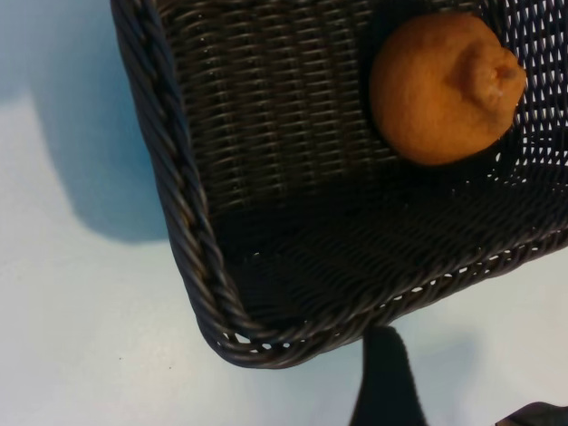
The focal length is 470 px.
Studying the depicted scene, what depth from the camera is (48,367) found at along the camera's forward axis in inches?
5.04

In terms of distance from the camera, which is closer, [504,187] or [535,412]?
[504,187]

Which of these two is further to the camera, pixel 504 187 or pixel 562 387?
pixel 562 387

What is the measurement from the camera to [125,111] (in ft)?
0.42

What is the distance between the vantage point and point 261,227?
14.5 centimetres

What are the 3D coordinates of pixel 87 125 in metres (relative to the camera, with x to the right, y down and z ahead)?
(-0.051, -0.023, 0.123)

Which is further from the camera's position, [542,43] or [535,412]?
[535,412]

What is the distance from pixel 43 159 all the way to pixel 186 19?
0.172 feet

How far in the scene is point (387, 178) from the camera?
160 millimetres

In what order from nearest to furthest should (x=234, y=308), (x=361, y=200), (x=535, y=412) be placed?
(x=234, y=308)
(x=361, y=200)
(x=535, y=412)

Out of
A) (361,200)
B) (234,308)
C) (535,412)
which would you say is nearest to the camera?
(234,308)

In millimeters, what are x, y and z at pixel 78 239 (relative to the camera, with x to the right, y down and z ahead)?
(-55, 7, 126)

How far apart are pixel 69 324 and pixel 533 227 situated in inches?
5.21

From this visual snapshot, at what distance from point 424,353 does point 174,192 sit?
14.5 cm

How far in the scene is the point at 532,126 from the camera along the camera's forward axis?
0.544 feet

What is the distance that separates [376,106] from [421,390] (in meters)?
0.12

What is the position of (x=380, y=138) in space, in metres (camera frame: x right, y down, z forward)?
(0.033, -0.025, 0.158)

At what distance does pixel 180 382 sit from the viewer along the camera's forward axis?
0.484 ft

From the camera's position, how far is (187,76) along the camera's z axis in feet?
0.42

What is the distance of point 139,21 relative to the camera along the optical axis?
0.09 metres

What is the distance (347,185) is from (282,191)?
23 mm

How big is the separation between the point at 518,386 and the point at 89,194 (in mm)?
222

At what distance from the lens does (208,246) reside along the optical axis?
4.06 inches
